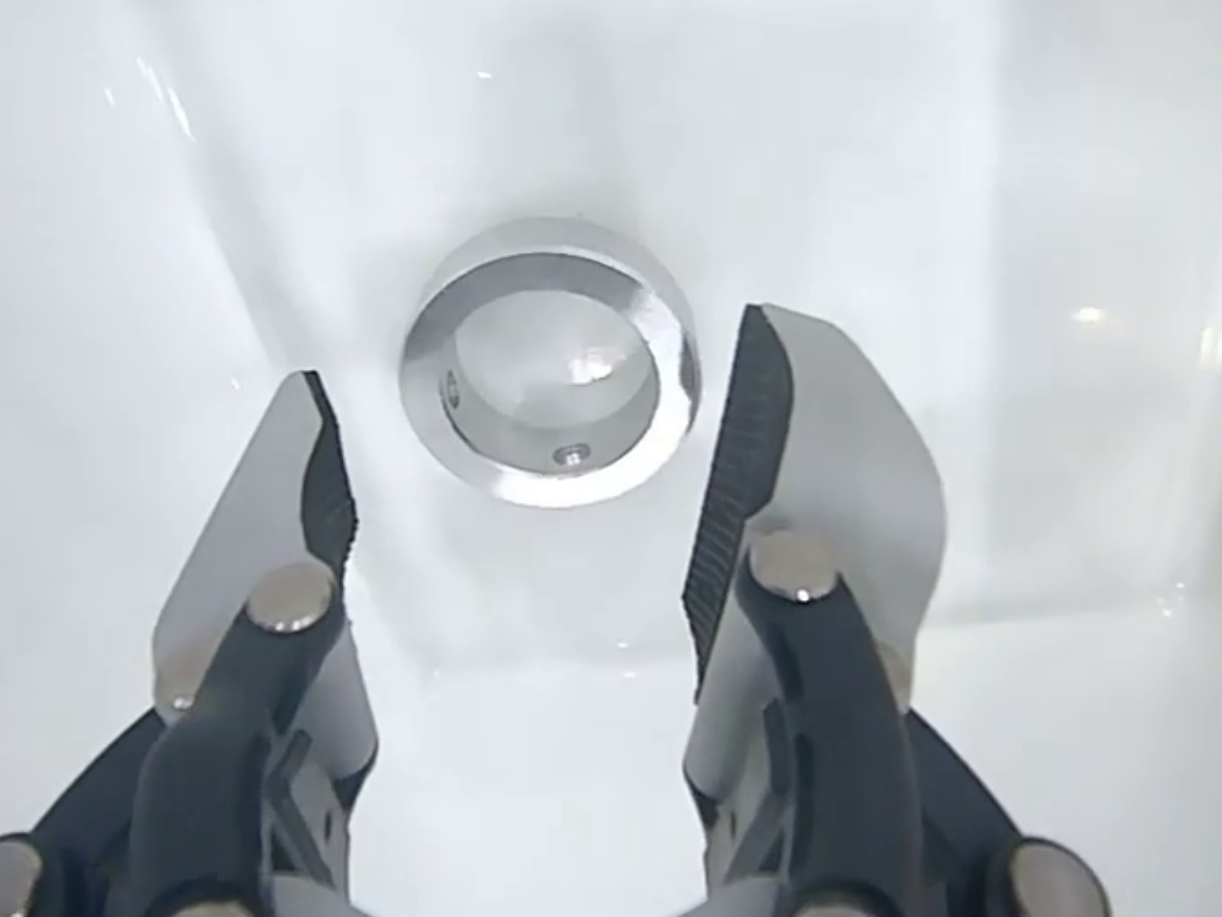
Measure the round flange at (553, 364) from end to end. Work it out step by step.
True size ≈ 4.9 cm
Opposite edges: (424, 300), (686, 431)
Size in pixels = √((686 − 424)² + (431 − 300)²) = 293 px
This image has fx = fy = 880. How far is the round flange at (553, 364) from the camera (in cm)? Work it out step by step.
Distance from the camera = focal length × true size / size in pixels = 880 × 4.9 / 293 = 14.7 cm
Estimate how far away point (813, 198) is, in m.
0.138
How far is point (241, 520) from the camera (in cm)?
9.9
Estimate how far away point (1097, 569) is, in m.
0.172
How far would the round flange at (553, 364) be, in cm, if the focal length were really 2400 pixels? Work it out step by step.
Distance from the camera = focal length × true size / size in pixels = 2400 × 4.9 / 293 = 40.1 cm
